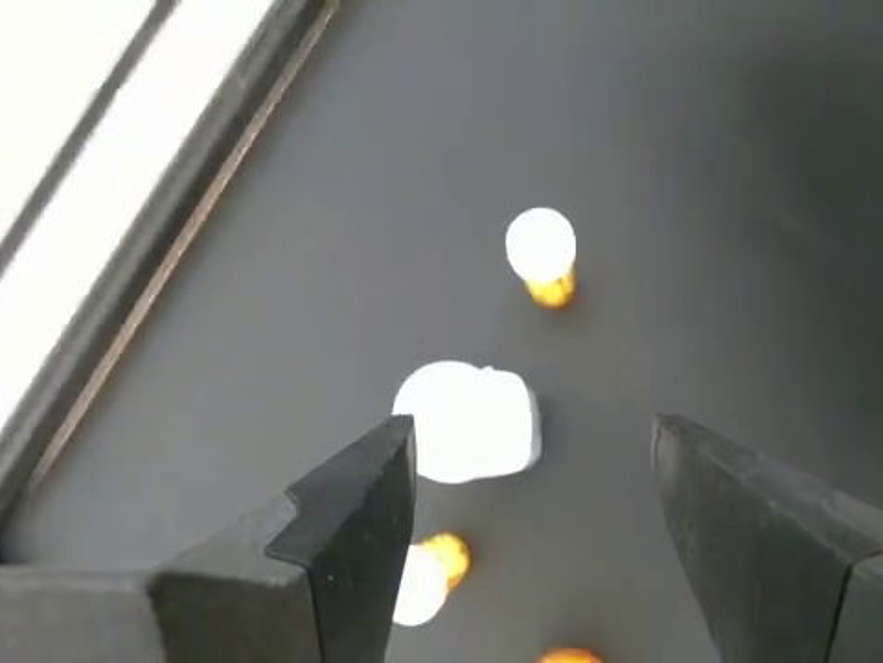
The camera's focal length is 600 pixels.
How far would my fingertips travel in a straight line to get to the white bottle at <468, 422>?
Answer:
10.0 cm
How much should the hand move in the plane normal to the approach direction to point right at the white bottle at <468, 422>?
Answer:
1.4 cm left and 4.4 cm down
